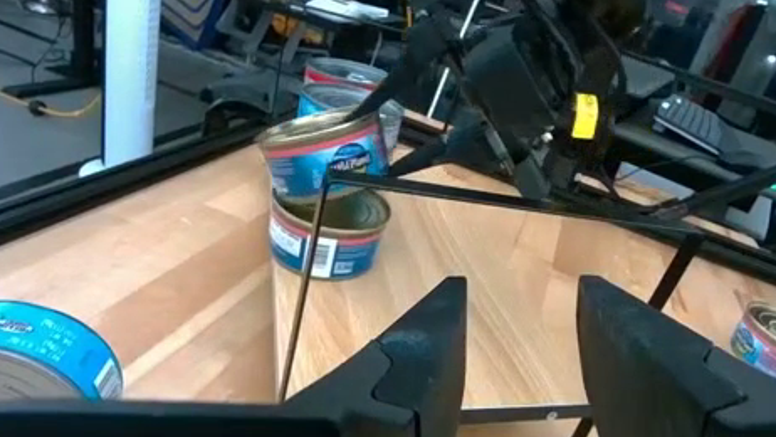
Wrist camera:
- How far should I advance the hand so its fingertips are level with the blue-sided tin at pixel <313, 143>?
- 24.4 cm.
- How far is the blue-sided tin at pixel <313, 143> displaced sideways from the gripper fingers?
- That's 10.8 cm to the left.
